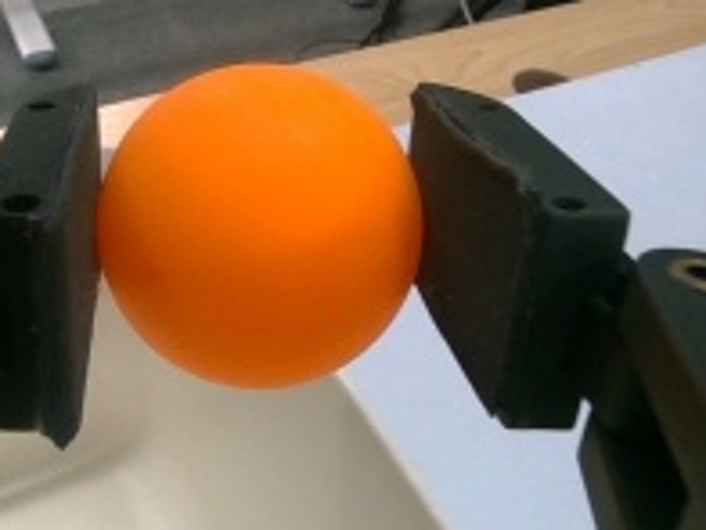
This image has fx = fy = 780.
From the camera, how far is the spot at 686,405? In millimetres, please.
71

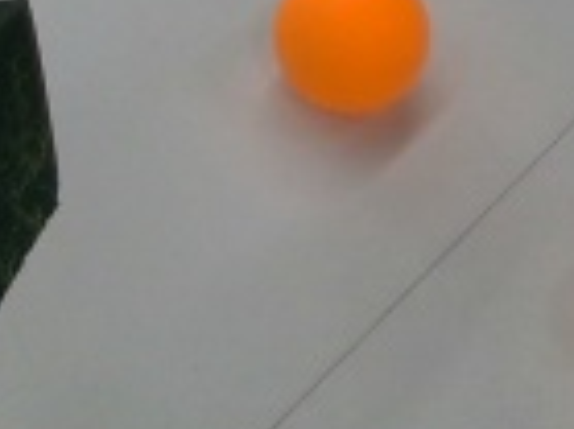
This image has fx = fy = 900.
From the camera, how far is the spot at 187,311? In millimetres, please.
212

